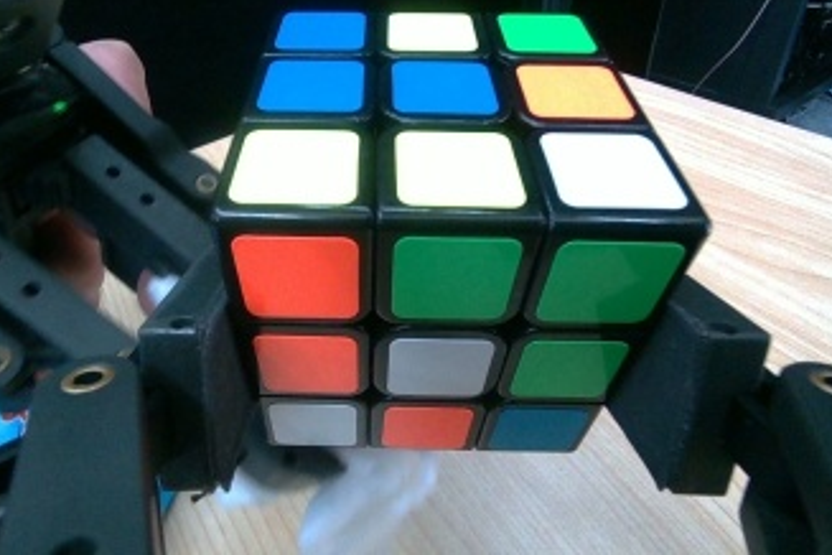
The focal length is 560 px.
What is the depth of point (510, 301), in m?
0.065
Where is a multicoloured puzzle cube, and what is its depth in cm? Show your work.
Location: (464, 225)
Edge pixels: (217, 228), (705, 234)
Size in pixels = sqrt((705 - 217)**2 + (234 - 228)**2) = 488 px
Physical size ~ 5.1 cm
Depth = focal length * physical size / size in pixels = 560 * 5.1 / 488 = 5.9 cm
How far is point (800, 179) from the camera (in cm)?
32.3
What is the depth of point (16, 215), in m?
0.126
